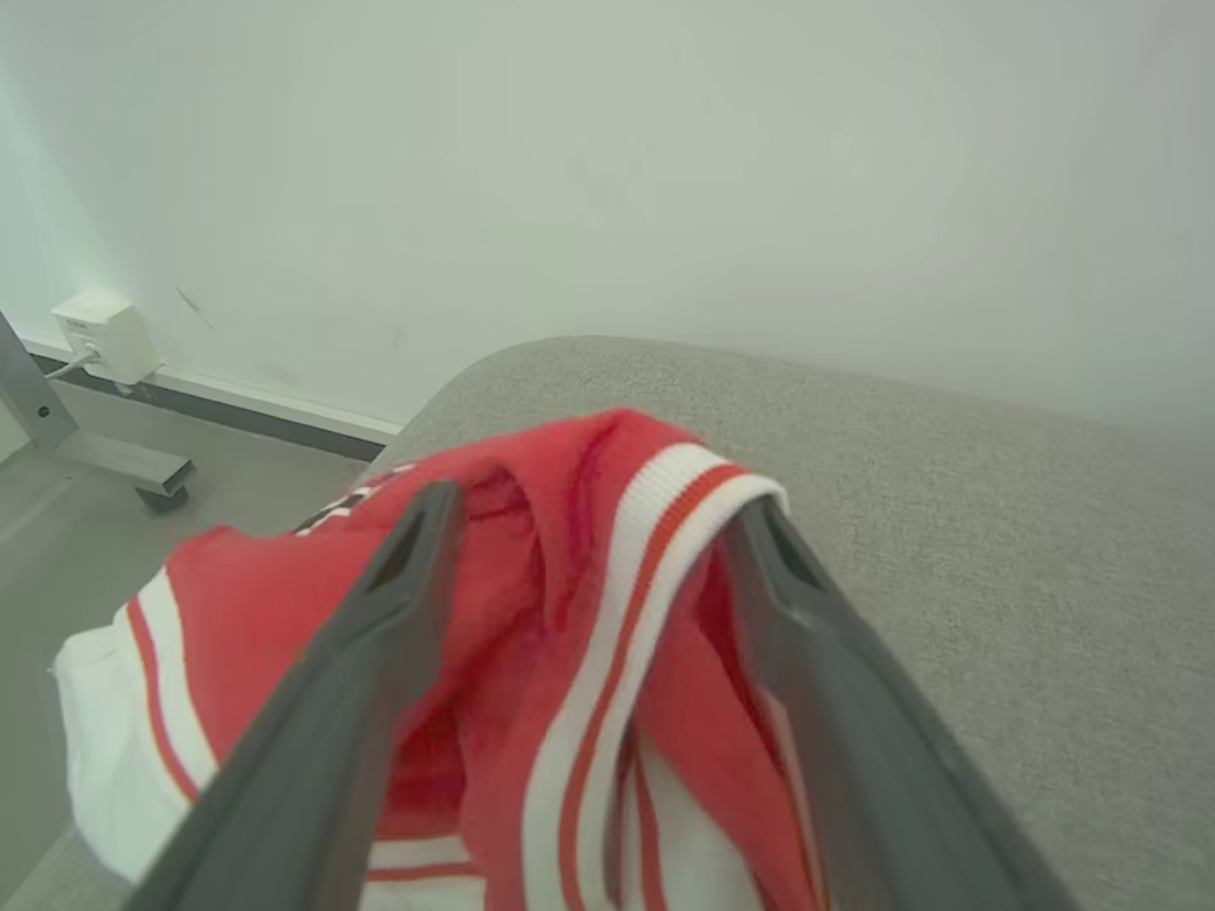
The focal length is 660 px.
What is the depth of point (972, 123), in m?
0.363
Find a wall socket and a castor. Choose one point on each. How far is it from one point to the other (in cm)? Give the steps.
Wall socket: at (97, 335), depth ≈ 70.7 cm
Castor: at (163, 501), depth ≈ 67.7 cm
Offset across the image ≈ 20.3 cm
Depth offset = 70.7 - 67.7 = 3.0 cm
Distance = √(offset across the image² + depth offset²) = √(20.3² + 3.0²) = 20.5 cm
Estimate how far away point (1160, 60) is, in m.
0.317
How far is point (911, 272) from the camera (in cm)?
42.3
